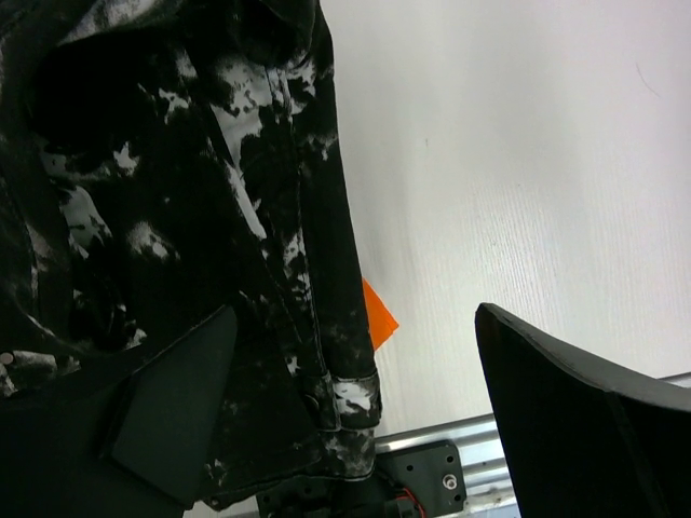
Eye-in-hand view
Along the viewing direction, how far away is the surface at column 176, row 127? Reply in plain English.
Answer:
Somewhere near 21.2cm.
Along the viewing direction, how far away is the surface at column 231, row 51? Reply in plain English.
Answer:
Maybe 20.3cm.
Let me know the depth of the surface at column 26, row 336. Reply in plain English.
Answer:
22.6cm from the camera.
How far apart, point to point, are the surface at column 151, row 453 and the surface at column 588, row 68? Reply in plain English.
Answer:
roughly 47.9cm
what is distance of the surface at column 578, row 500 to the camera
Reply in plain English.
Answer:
The camera is 8.1cm from the surface at column 578, row 500.
